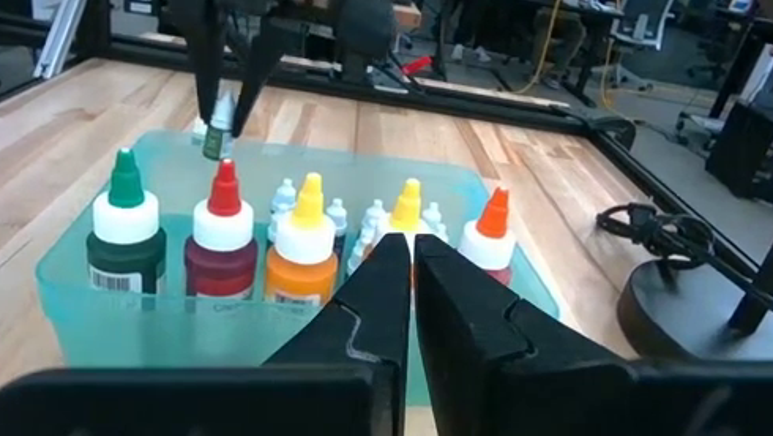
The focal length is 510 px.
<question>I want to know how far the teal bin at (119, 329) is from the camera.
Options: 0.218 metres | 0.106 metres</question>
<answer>0.218 metres</answer>
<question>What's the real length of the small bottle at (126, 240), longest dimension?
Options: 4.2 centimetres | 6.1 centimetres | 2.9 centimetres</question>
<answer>6.1 centimetres</answer>
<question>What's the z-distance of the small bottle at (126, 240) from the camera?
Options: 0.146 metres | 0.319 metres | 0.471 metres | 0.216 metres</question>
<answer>0.216 metres</answer>
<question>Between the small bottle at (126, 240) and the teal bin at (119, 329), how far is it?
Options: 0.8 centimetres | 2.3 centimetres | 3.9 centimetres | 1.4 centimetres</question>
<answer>3.9 centimetres</answer>
